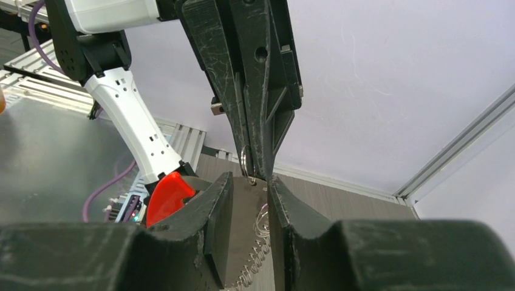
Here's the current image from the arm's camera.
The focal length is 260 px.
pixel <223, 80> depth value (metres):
0.167
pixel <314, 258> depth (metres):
0.049
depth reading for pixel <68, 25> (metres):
0.362
